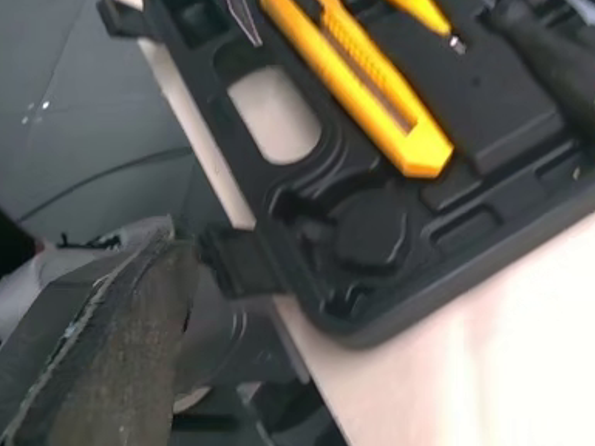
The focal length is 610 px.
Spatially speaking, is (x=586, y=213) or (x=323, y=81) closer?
(x=586, y=213)

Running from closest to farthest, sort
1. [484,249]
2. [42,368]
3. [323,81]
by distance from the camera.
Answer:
[42,368], [484,249], [323,81]

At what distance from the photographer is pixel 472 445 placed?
19.9 cm

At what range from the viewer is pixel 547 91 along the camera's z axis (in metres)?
0.23

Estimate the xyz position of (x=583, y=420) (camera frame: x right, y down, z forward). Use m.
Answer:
(0.092, 0.064, 0.190)

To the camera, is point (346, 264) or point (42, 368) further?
point (346, 264)

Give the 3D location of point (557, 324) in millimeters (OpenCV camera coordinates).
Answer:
(90, 36, 206)

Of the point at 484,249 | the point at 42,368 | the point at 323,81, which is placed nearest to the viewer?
the point at 42,368

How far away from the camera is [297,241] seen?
0.23 metres

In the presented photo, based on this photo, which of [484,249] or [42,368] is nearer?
[42,368]

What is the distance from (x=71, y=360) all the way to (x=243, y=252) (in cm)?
15.4

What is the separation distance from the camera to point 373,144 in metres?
0.25

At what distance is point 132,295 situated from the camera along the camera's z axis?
3.08 inches

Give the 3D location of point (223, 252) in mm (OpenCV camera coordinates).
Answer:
(-25, 10, 213)

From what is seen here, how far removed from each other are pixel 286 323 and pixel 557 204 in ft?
0.36

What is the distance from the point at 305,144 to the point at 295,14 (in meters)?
0.07

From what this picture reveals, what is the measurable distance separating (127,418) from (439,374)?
0.16 m

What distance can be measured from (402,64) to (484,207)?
74 mm

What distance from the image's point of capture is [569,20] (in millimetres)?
243

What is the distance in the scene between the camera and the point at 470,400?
0.21m

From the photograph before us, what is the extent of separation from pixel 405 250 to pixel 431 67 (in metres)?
0.08

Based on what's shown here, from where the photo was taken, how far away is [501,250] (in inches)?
8.00

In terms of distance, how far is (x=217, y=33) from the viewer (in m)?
0.32
